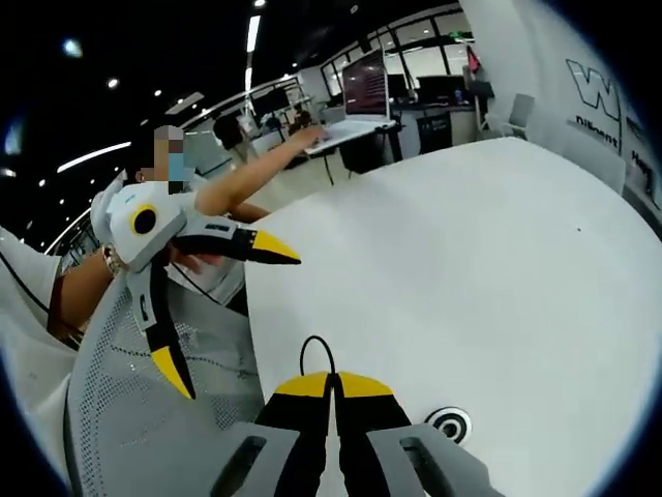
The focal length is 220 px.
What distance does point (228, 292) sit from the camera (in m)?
0.641

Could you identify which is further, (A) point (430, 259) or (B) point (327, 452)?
(A) point (430, 259)

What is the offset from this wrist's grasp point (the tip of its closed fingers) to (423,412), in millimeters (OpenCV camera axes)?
(77, 72, 28)

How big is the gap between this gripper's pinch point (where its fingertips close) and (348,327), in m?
0.118

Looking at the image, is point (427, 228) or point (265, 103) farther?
point (265, 103)

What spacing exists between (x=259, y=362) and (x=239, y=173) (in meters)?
0.468

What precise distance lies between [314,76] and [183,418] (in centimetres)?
499.6

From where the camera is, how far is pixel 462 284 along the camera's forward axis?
236 millimetres

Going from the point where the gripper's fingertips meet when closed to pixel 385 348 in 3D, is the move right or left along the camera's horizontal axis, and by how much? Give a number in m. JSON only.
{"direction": "right", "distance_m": 0.049}

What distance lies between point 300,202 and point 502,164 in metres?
0.570

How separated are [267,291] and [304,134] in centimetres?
46.2

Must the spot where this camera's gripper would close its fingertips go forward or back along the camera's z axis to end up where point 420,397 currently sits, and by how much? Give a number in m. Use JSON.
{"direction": "forward", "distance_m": 0.040}

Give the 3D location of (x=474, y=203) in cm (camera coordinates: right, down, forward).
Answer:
(26.2, -11.4, 33.9)

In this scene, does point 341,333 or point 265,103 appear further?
point 265,103

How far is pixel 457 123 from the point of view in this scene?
148.7 cm

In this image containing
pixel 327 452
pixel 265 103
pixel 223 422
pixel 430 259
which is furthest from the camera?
pixel 265 103

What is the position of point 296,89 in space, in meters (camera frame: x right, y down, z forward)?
(-0.746, -3.447, 3.273)

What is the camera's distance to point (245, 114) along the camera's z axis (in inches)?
138.01

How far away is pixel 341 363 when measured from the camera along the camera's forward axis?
0.699 ft

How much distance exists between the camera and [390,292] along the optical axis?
260 millimetres

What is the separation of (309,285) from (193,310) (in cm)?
16.6

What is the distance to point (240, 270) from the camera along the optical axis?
0.680m

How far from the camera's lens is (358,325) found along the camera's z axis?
241 millimetres

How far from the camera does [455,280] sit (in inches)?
9.63

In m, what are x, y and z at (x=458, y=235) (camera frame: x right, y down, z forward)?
(0.190, -0.044, 0.294)

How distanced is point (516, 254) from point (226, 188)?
0.625 meters

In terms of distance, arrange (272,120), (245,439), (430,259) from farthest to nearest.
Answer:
(272,120) → (430,259) → (245,439)
